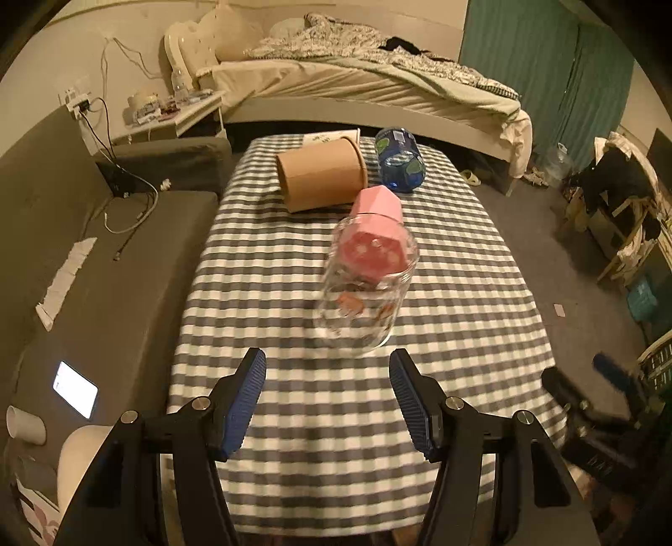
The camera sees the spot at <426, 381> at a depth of 8.7 centimetres.
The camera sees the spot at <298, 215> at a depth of 30.3 centimetres.
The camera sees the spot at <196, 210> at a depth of 62.5 centimetres.
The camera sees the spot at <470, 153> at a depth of 153.1 centimetres.
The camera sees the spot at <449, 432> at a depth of 6.5 centimetres.
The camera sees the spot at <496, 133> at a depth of 104.6 centimetres.
